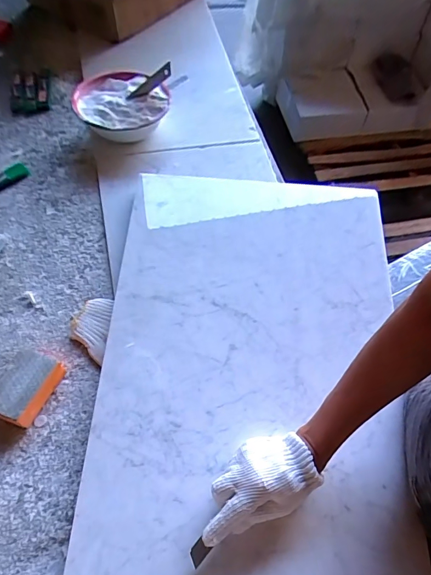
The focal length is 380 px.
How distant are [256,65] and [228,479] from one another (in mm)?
1874

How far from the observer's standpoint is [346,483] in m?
0.40

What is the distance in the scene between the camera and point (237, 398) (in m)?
0.47

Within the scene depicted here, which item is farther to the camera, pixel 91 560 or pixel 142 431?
pixel 142 431

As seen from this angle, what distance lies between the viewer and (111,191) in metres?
0.74

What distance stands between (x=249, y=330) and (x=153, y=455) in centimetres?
21.5

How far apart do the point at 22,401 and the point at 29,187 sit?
1.379 feet

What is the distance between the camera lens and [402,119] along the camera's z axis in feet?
5.99

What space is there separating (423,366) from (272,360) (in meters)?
0.19

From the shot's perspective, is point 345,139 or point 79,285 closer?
point 79,285

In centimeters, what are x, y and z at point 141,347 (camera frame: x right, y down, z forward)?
(-10.1, 9.2, 51.7)

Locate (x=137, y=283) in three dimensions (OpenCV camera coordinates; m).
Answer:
(-0.112, 0.012, 0.581)

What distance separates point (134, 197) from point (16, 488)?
478mm

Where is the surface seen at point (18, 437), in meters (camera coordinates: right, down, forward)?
(-0.251, 0.196, 0.455)

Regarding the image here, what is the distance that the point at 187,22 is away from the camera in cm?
101.1

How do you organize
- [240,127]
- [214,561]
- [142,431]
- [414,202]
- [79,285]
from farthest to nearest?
1. [414,202]
2. [240,127]
3. [79,285]
4. [142,431]
5. [214,561]

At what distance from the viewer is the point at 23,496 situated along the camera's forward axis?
407mm

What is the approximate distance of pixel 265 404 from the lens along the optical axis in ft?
1.53

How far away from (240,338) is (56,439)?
0.906 feet

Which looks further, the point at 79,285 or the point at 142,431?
the point at 79,285

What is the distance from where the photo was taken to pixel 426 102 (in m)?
1.74

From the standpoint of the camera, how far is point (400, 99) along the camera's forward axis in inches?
70.80

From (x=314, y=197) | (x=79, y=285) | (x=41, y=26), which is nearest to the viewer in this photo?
(x=79, y=285)
